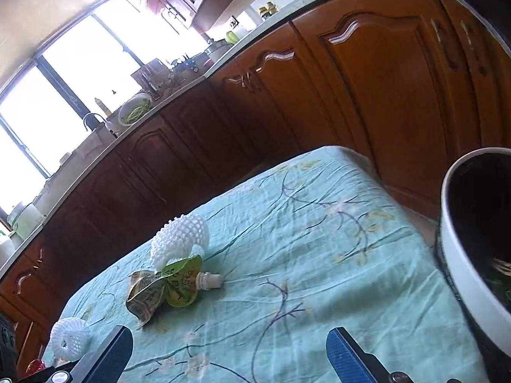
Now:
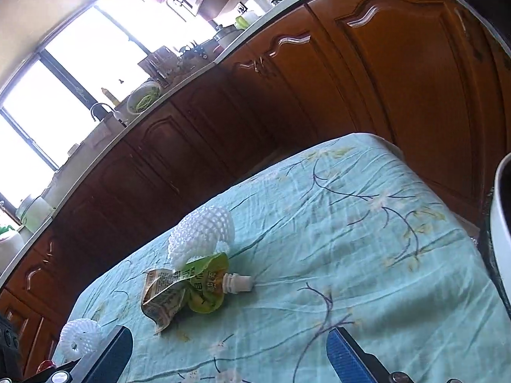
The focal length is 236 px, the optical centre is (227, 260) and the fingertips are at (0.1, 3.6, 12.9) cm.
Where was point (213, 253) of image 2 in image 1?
[189, 255]
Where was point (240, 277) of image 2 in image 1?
[211, 276]
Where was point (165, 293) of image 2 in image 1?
[146, 291]
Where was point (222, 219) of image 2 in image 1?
[198, 225]
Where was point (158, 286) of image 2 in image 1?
[141, 285]
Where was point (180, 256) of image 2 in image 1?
[160, 258]
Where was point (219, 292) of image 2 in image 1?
[193, 289]
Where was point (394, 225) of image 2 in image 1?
[347, 226]
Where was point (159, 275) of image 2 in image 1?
[142, 275]
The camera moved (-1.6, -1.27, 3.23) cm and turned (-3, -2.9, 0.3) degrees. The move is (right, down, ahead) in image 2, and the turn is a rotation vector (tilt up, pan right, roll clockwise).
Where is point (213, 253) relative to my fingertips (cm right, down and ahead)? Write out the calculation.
Match in image 1: (189, 255)
Lens distortion: small
Without the rotation = (189, 255) rotated by (3, 2.9, -0.3) degrees = (201, 243)
Shift in x = 201 - 213 = -12 px
Pixels from centre = 201 - 227 = -26 px
Depth = (focal length · move right - pixels from centre · move ahead) / shift = (236 · (-1.6) - (-26) · 3.23) / (-12) = (-377.6 - (-83.98)) / (-12) = -293.62 / (-12) = 24.5 cm
Right of the camera = (x - centre x) · depth / focal length = (213 - 227) · 24.5 / 236 = -1.5 cm
Down from the camera = (y - centre y) · depth / focal length = (253 - 260) · 24.5 / 236 = -0.7 cm
From the fingertips = (right, down, depth) - fingertips = (-1.5, -0.7, 24.5) - (0.1, 3.6, 12.9) = (-1.6, -4.3, 11.6) cm
If I closed now, would that point be between the fingertips? no
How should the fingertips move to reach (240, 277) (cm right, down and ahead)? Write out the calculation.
Match in image 1: (211, 276)
Lens distortion: small
Without the rotation = (211, 276) rotated by (3, 2.9, -0.3) degrees = (223, 264)
Shift in x = 223 - 240 = -17 px
Pixels from centre = 223 - 227 = -4 px
Depth = (focal length · move right - pixels from centre · move ahead) / shift = (236 · (-1.6) - (-4) · 3.23) / (-17) = (-377.6 - (-12.92)) / (-17) = -364.68 / (-17) = 21.5 cm
Right of the camera = (x - centre x) · depth / focal length = (240 - 227) · 21.5 / 236 = 1.2 cm
Down from the camera = (y - centre y) · depth / focal length = (277 - 260) · 21.5 / 236 = 1.5 cm
From the fingertips = (right, down, depth) - fingertips = (1.2, 1.5, 21.5) - (0.1, 3.6, 12.9) = (1.1, -2.1, 8.6) cm
If I closed now, would that point be between the fingertips? no
